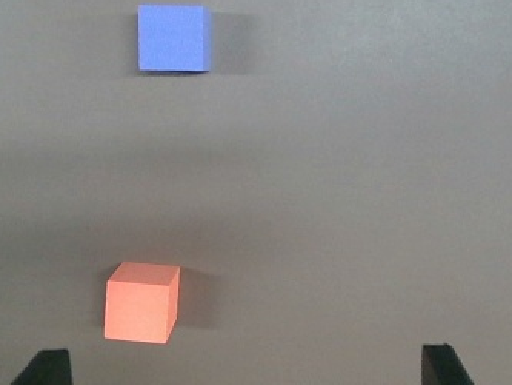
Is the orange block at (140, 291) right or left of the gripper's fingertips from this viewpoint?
left
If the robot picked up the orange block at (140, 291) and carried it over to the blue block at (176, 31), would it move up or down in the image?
up
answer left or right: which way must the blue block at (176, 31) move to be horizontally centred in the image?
right
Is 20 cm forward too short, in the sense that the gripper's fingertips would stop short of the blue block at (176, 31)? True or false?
true
